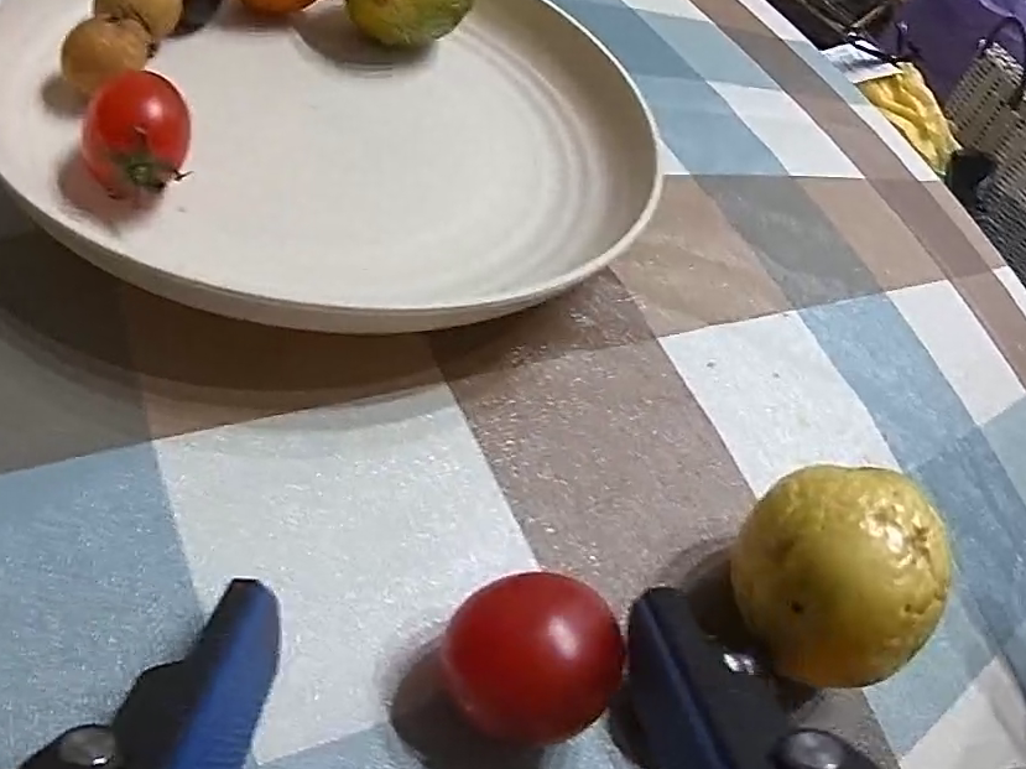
Query: In the real world, how wide is the loose tomato, in mm? No need to be exact. Write numbers in words.
Result: Thirty millimetres.
